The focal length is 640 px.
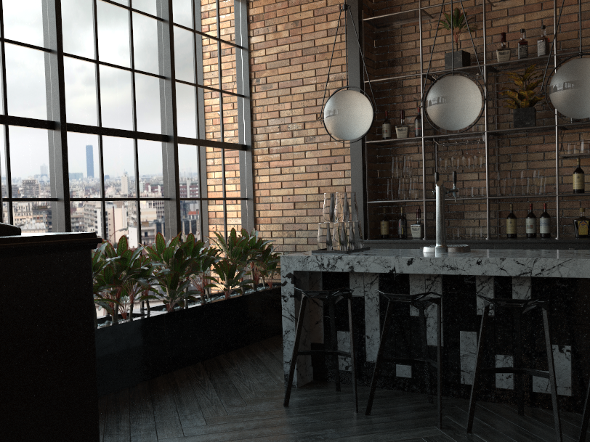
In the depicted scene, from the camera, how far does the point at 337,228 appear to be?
444 cm

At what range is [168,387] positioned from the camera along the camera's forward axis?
4419mm

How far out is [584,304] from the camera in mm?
3611

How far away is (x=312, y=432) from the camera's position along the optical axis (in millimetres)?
3461

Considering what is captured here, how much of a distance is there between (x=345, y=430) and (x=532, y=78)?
3.76m

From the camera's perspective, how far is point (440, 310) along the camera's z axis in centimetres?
364

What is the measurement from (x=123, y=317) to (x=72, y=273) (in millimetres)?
2826

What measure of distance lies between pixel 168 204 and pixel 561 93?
339 cm

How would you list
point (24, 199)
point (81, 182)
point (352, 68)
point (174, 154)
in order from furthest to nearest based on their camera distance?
point (352, 68)
point (174, 154)
point (81, 182)
point (24, 199)

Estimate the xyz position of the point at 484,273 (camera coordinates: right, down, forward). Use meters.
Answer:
(1.08, 0.30, 3.68)

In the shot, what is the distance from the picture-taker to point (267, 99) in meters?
6.65

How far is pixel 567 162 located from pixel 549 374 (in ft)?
9.30

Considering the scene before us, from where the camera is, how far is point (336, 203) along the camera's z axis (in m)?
4.50

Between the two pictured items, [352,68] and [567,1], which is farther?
[352,68]

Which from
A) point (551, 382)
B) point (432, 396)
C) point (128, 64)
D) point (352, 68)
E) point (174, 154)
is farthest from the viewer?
point (352, 68)

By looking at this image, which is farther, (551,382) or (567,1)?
(567,1)

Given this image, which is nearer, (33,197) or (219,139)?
(33,197)

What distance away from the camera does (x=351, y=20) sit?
20.2ft

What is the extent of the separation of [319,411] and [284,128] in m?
3.45

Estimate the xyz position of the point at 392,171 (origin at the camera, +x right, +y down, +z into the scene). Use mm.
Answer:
(921, -468, 6152)

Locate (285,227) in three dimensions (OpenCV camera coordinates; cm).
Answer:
(-9, 7, 660)

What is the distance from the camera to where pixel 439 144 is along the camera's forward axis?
586cm

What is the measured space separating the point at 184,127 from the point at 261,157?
41.2 inches
